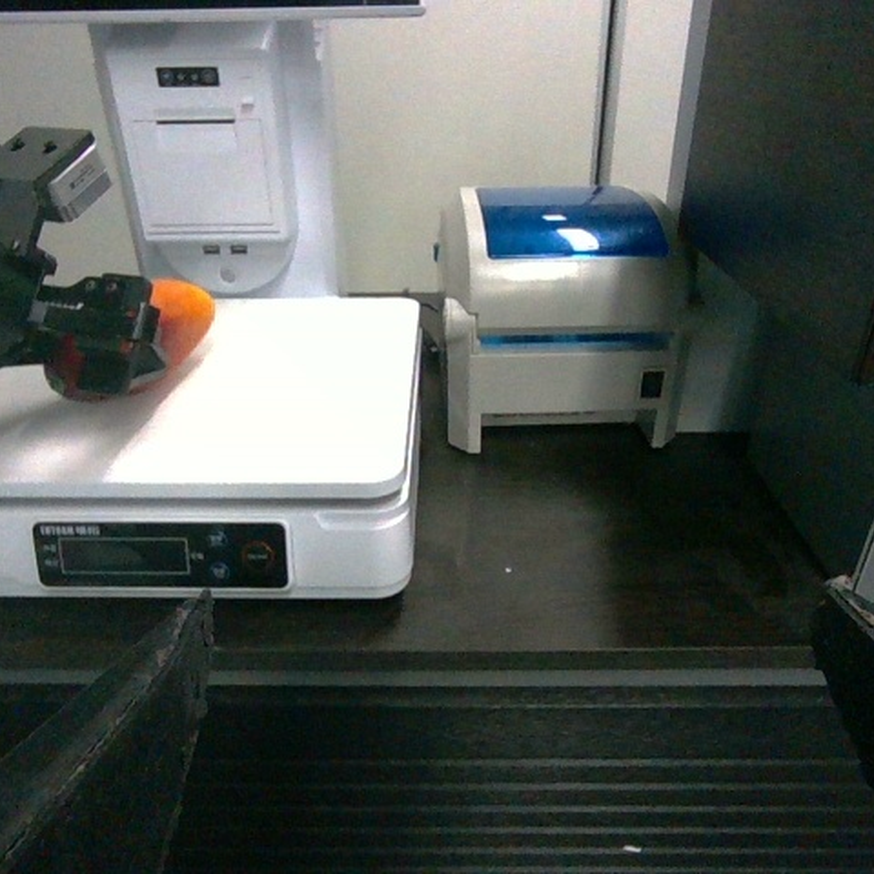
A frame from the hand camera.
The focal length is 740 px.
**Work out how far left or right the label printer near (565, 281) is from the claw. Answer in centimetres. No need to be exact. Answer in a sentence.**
In the left-right direction, the label printer near (565, 281) is displaced from the claw by 7 centimetres to the right.

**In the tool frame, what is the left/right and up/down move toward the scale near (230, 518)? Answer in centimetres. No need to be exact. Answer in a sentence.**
It's 12 centimetres to the left and 14 centimetres down in the gripper's frame.

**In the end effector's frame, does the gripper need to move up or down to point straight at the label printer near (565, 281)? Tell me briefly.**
You'd move down.

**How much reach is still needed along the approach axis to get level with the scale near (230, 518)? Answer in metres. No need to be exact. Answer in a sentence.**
The axial distance from the jaws to the scale near (230, 518) is 0.23 metres.

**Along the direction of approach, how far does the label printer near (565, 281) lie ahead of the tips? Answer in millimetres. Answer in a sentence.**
For the fingertips to be even with the label printer near (565, 281), the arm must advance 415 millimetres.

